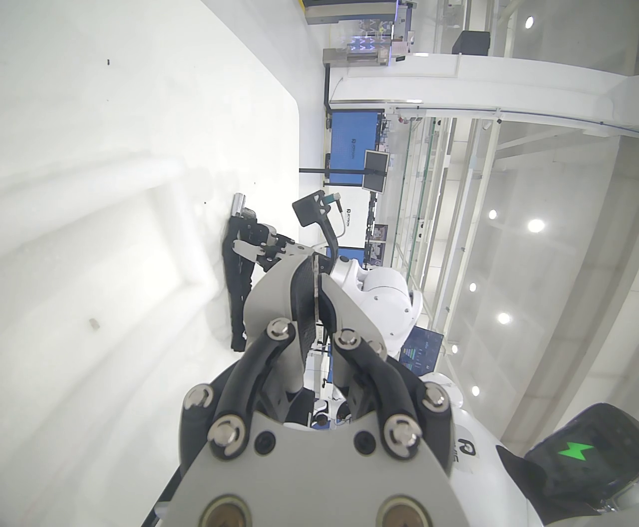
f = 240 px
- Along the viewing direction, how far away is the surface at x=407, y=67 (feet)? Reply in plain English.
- Estimated at 11.0 ft.
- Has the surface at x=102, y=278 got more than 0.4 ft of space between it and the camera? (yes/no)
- yes
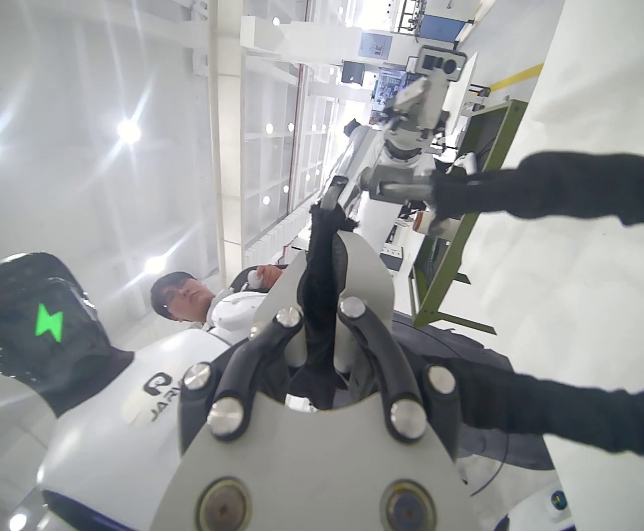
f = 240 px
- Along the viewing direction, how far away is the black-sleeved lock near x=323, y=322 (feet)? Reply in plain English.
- Estimated at 0.4 ft.
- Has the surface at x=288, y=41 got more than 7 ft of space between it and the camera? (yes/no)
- yes
